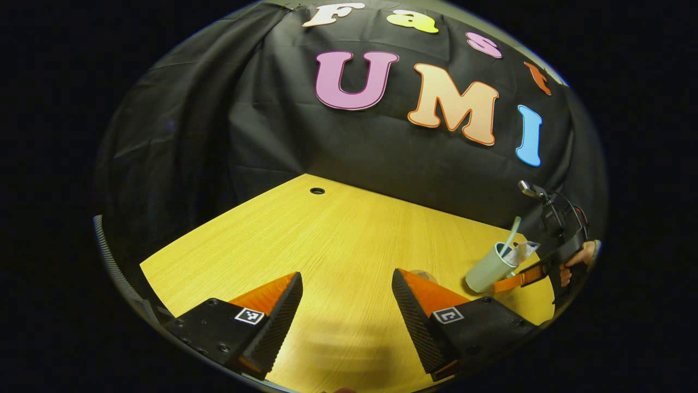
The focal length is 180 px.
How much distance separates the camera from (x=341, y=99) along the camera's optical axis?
533 mm

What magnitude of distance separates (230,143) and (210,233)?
649 mm

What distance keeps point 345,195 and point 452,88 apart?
0.62 metres

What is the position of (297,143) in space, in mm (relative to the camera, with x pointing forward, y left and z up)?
(678, 222, 276)

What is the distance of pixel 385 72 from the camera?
43.8cm

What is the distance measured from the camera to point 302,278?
276 millimetres

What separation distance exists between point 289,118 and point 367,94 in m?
0.33

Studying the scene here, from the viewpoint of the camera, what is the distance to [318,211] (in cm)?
49.4

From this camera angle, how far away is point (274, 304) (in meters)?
0.08

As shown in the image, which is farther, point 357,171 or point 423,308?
point 357,171

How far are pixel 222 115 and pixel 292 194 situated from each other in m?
0.63

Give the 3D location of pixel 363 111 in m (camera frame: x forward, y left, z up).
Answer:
(0.547, -0.048, 0.364)

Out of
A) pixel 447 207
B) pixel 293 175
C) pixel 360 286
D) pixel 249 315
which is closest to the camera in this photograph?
pixel 249 315

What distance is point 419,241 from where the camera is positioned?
0.42 metres

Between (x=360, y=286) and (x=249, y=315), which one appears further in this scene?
(x=360, y=286)

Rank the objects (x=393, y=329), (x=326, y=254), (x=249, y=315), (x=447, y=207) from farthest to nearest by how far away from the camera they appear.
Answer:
(x=447, y=207) → (x=326, y=254) → (x=393, y=329) → (x=249, y=315)

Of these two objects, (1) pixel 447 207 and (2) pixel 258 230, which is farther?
(1) pixel 447 207

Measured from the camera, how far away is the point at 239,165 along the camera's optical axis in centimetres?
76.5

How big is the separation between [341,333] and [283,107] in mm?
819

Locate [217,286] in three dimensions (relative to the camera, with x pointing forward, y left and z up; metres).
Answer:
(0.203, 0.231, -0.168)

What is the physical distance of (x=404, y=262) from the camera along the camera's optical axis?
13.46 inches

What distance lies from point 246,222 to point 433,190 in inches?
25.36

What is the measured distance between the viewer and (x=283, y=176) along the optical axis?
72.9 cm
